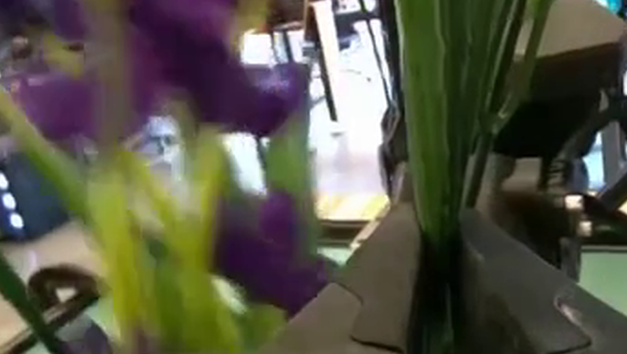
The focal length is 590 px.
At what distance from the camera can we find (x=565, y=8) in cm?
22.3

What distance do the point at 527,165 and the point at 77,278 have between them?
2.124 ft

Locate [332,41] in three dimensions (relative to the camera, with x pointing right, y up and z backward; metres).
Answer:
(0.136, 0.915, -3.940)

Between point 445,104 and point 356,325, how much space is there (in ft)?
0.132

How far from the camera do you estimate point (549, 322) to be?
63 mm

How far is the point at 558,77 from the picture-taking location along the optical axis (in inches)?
8.22

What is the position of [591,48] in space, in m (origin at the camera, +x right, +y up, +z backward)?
(0.101, 0.047, -0.202)

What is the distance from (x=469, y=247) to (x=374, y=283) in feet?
0.063

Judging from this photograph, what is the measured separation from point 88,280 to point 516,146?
0.611m

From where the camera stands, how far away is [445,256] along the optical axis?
0.096 metres

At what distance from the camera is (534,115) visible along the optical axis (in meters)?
0.223

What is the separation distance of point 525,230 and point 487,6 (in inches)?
4.51

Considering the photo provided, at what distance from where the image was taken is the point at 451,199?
9.5 centimetres

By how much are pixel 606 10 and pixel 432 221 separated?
0.561 ft

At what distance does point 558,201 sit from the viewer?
0.605ft

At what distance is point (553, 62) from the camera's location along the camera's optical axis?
20.6 cm

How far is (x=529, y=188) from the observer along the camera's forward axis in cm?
18.6

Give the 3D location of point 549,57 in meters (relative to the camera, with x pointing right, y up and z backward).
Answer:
(0.086, 0.044, -0.205)
